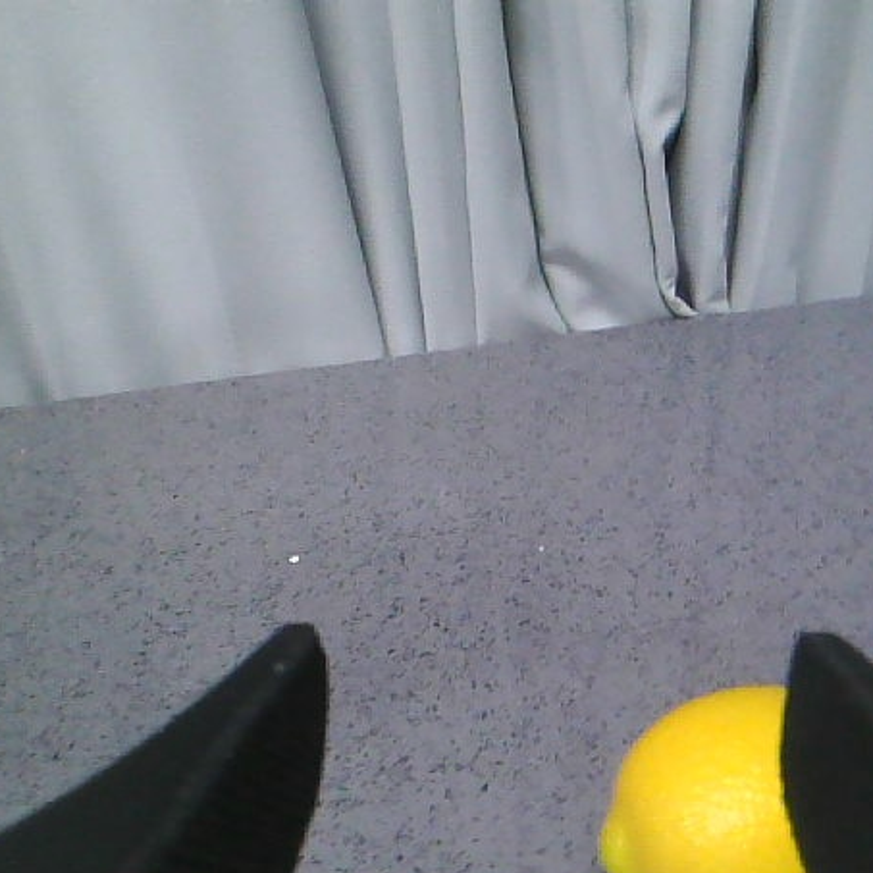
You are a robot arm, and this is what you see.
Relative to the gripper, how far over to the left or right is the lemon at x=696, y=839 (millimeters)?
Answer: I'd say 38mm right.
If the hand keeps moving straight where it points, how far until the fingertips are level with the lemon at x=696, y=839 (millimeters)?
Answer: 104mm or so.
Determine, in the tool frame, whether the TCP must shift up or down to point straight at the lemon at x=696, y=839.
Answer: Shift down.
